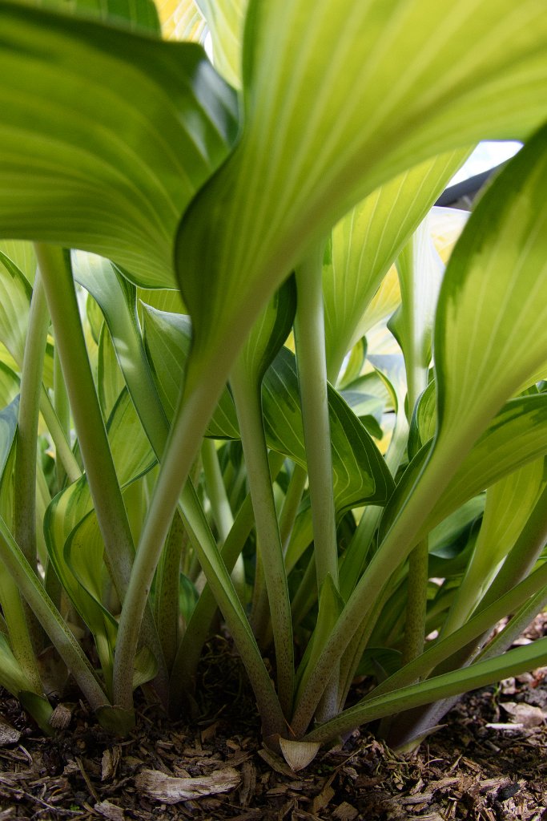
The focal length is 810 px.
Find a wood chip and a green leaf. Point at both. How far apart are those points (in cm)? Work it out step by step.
Wood chip: at (185, 785), depth ≈ 36.9 cm
Green leaf: at (86, 531), depth ≈ 40.1 cm
Difference in the image plane ≈ 12.3 cm
Depth difference = 40.1 − 36.9 = 3.2 cm
Straight-line distance = √(difference in the image plane² + depth difference²) = √(12.3² + 3.2²) = 12.7 cm
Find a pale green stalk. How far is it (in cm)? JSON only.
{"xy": [317, 433], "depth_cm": 36.4}
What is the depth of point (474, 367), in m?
0.300
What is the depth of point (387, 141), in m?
0.242
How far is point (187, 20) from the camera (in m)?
0.443
